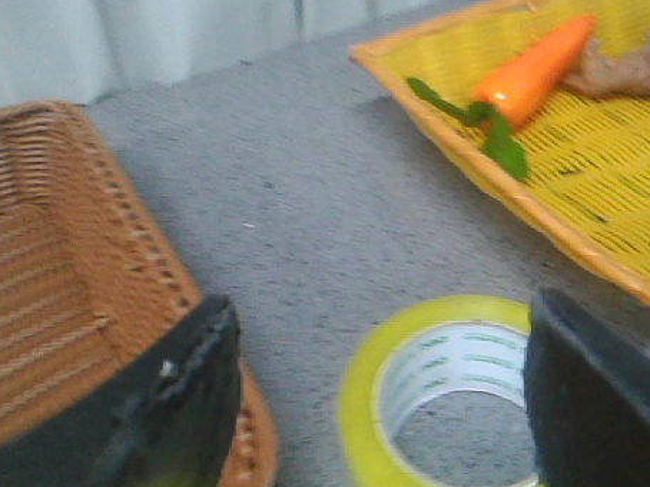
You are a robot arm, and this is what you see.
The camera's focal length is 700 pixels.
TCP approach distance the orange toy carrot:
0.37 metres
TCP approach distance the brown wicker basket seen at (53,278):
0.27 metres
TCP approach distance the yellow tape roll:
0.19 metres
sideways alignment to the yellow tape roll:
Right by 0.03 metres
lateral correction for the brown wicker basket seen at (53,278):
Left
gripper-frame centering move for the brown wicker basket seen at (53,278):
Left by 0.18 metres and down by 0.13 metres
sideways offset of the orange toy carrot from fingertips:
Right by 0.10 metres
